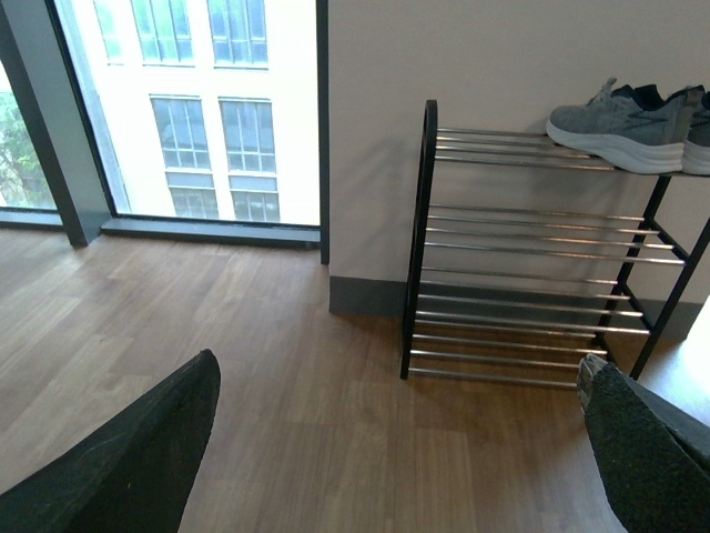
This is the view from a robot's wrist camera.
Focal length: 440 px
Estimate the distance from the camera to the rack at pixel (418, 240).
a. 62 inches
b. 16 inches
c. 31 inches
c
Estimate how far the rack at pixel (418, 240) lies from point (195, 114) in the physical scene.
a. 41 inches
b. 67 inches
a
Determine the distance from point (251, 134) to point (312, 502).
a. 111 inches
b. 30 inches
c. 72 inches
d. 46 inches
d
